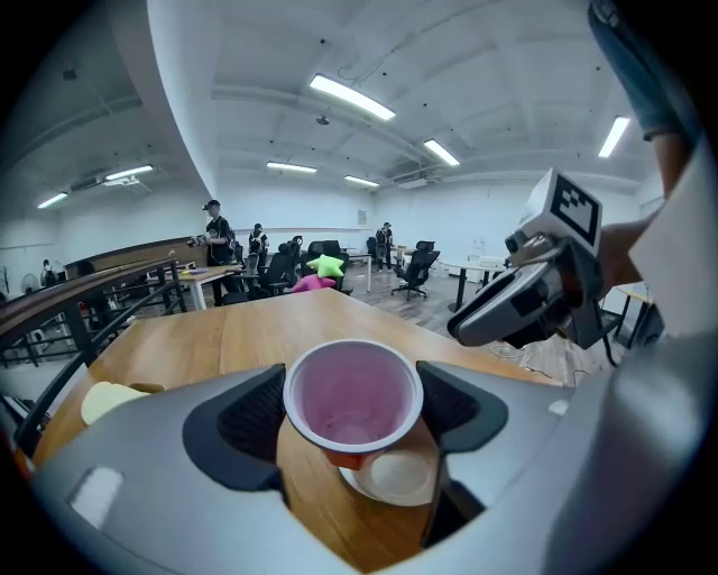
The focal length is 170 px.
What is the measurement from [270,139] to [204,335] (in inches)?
188.49

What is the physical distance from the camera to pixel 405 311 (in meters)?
2.623

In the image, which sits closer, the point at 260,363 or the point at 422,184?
the point at 260,363

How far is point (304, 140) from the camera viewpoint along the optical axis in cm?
339.2

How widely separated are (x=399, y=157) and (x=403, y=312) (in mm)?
4667

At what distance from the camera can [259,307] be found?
26.60 inches

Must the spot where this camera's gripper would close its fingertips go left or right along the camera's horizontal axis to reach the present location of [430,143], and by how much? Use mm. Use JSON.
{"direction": "right", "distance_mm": 1406}

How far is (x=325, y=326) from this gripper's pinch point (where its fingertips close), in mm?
437

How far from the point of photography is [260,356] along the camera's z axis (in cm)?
36.2

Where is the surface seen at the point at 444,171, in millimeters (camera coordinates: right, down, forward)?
(2653, -3396, 4142)

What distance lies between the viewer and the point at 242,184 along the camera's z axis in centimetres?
418.2

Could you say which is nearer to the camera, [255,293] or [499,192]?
[255,293]

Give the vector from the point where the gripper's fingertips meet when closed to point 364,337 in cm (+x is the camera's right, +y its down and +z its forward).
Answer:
(1.5, 9.3, 35.1)

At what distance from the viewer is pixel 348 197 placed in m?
6.161

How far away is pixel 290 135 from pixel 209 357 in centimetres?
475.1

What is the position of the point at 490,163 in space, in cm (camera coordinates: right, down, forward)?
(355.8, -321.2, 316.7)

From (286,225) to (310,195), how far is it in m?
1.345

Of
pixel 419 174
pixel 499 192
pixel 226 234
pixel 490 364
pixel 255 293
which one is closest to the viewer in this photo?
pixel 490 364

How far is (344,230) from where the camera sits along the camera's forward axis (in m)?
6.493

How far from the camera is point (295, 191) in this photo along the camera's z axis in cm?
517.9

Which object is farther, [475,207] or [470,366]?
[475,207]

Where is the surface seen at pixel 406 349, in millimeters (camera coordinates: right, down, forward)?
(127, 161, 397)

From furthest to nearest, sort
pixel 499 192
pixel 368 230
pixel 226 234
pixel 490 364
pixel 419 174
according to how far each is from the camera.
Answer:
1. pixel 368 230
2. pixel 419 174
3. pixel 499 192
4. pixel 226 234
5. pixel 490 364

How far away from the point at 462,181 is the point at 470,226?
55.87 inches

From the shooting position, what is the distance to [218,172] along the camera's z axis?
137.82 inches

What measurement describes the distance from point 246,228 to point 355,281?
3.828 metres

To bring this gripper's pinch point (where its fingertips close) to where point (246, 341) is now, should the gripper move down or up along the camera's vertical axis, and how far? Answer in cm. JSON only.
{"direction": "down", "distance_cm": 10.7}
